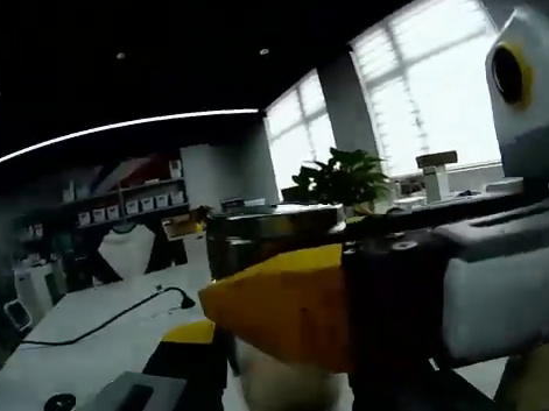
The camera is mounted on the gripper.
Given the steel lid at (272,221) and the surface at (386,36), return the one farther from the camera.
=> My answer is the surface at (386,36).
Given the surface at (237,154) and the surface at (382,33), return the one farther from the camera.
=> My answer is the surface at (237,154).
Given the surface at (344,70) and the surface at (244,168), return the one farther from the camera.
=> My answer is the surface at (244,168).
